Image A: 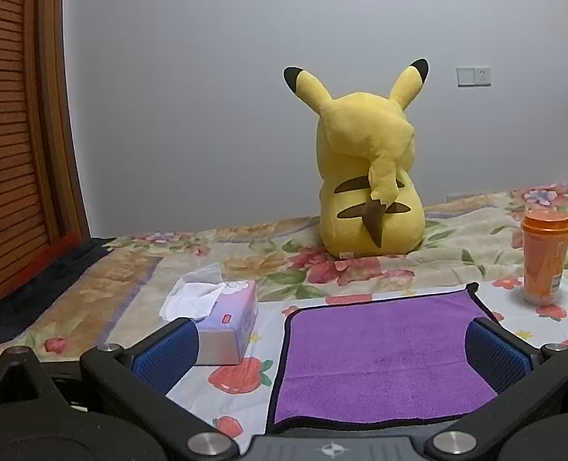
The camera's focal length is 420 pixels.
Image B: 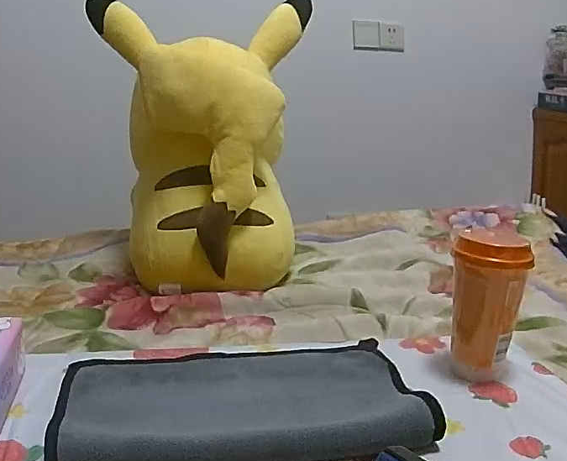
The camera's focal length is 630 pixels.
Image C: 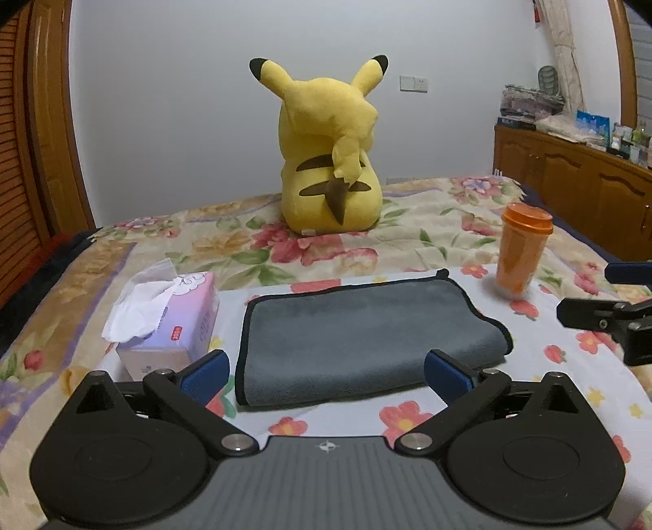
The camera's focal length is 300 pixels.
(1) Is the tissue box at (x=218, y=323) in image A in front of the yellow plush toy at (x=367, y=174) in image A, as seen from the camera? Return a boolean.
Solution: True
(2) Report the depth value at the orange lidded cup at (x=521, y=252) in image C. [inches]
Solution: 14.2
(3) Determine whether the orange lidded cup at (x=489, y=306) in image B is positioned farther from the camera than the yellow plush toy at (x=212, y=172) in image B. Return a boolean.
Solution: False
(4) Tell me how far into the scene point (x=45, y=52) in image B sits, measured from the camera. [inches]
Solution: 65.3
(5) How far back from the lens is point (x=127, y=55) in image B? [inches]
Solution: 36.2
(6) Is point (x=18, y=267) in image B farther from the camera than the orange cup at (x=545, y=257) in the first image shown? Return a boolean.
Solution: True
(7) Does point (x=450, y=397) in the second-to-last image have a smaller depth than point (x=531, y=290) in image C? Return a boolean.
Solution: False
